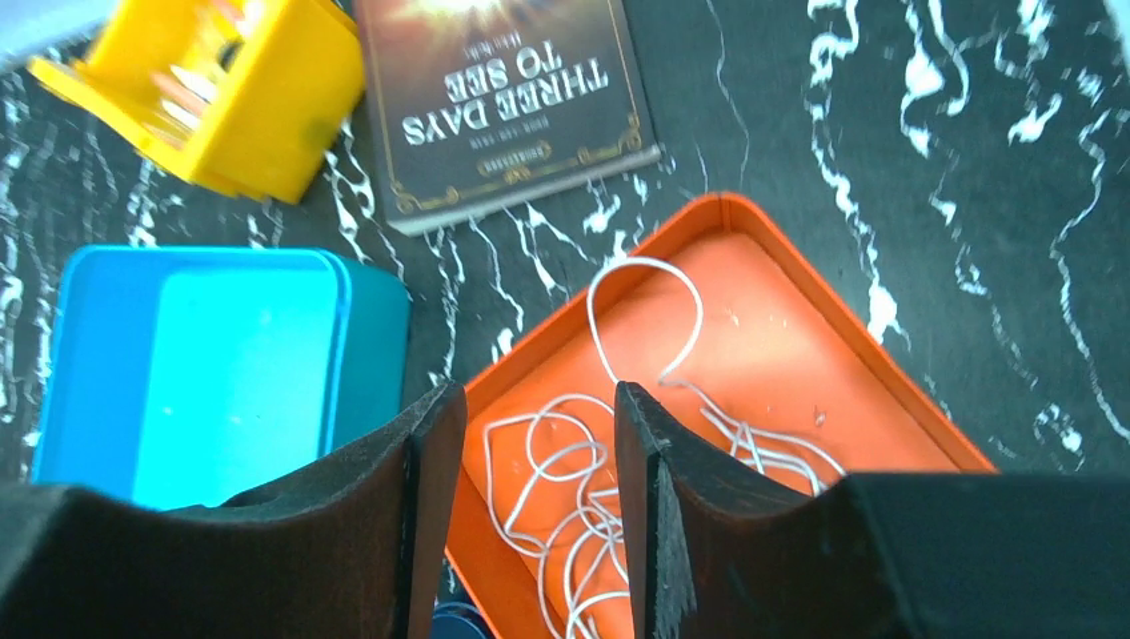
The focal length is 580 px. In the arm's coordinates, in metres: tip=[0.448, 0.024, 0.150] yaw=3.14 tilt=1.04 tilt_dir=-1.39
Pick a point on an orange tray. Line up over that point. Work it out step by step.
Orange tray: pixel (790, 365)
Spot straight below the gripper: (633, 398)
Error right in the picture ≈ 0.071 m
Error up in the picture ≈ 0.014 m
Picture right, in the arm's axes = (cos(yaw), sin(yaw)) = (cos(3.14), sin(3.14)) = (-1.000, 0.002)
Picture up, in the arm's axes = (-sin(yaw), cos(yaw)) = (-0.002, -1.000)
Move = error right × picture right + error up × picture up = 0.071 × (-1.000, 0.002) + 0.014 × (-0.002, -1.000) = (-0.071, -0.014) m
Target = tip + move = (0.448, 0.024) + (-0.071, -0.014) = (0.377, 0.010) m
Distance to move = √((-0.071)² + (-0.014)²) = 0.072 m
Lined up already (within 0.02 m)? 0.072 ≥ 0.02, so no
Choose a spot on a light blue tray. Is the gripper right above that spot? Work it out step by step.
Light blue tray: pixel (229, 352)
Spot straight below the gripper: (633, 398)
Error right in the picture ≈ -0.247 m
Error up in the picture ≈ 0.032 m
Picture right, in the arm's axes = (cos(yaw), sin(yaw)) = (cos(3.14), sin(3.14)) = (-1.000, 0.002)
Picture up, in the arm's axes = (-sin(yaw), cos(yaw)) = (-0.002, -1.000)
Move = error right × picture right + error up × picture up = -0.247 × (-1.000, 0.002) + 0.032 × (-0.002, -1.000) = (0.247, -0.032) m
Target = tip + move = (0.448, 0.024) + (0.247, -0.032) = (0.695, -0.008) m
Distance to move = √(0.247² + (-0.032)²) = 0.249 m
Lined up (within 0.02 m)? 0.249 ≥ 0.02, so no
